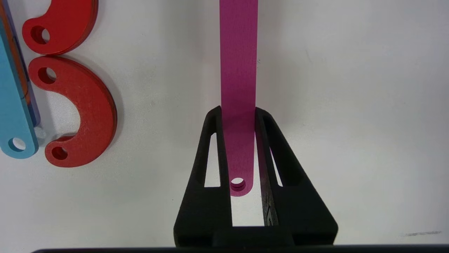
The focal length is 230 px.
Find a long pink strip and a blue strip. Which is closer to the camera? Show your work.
Long pink strip: at (238, 70), depth ≈ 11.1 cm
Blue strip: at (14, 105), depth ≈ 13.2 cm
Depths: 11.1 < 13.2
Closer to the camera: long pink strip
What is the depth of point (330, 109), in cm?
15.8
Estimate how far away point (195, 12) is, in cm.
13.3
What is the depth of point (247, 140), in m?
0.122
